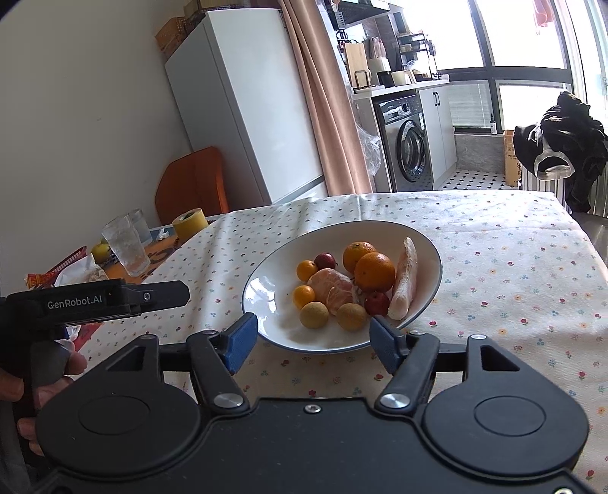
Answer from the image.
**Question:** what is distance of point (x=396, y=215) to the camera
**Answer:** 44.0 cm

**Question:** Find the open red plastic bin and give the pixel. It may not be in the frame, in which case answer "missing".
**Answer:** missing

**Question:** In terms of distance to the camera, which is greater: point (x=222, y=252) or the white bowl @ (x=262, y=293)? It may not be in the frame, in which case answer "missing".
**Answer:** point (x=222, y=252)

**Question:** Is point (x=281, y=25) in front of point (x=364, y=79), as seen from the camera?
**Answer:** yes

